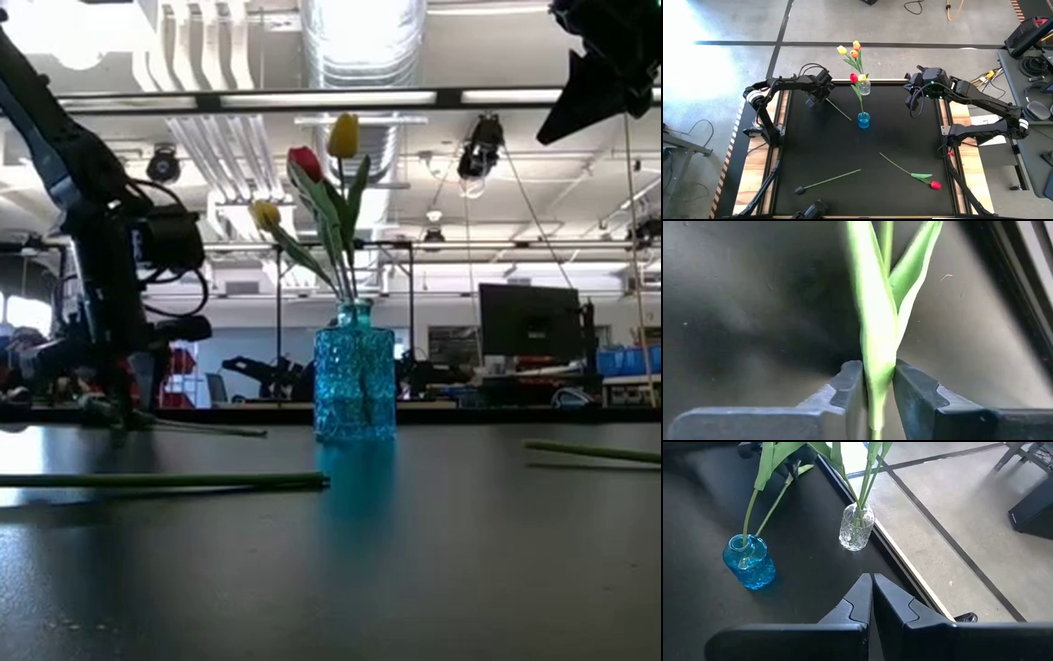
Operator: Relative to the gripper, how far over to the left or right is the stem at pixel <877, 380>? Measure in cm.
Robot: left by 0.2
